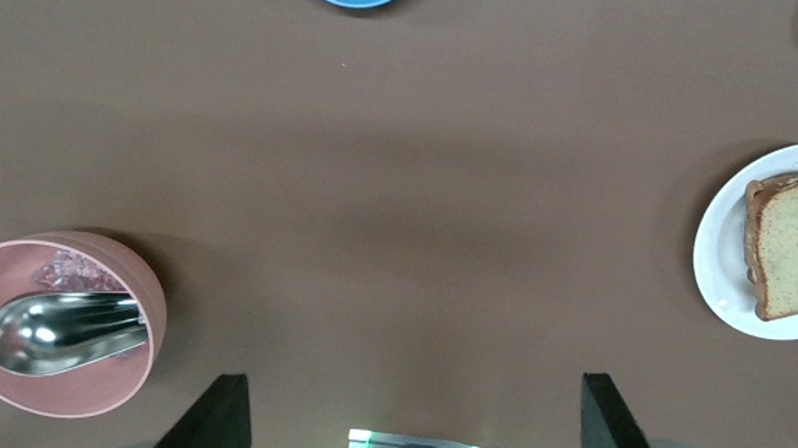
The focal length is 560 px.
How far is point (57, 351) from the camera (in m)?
0.578
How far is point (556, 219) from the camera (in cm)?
60.8
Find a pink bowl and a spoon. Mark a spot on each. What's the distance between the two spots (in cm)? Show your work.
Pink bowl: pixel (92, 390), depth ≈ 59.1 cm
Spoon: pixel (44, 334), depth ≈ 57.4 cm
Gap in the image plane ≈ 7.5 cm
Depth gap = 59.1 - 57.4 = 1.7 cm
Straight-line distance = sqrt(gap in the image plane^2 + depth gap^2) = sqrt(7.5^2 + 1.7^2) = 7.7 cm
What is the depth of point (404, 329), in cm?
64.8
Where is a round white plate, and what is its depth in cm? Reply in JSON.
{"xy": [720, 268], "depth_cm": 61.2}
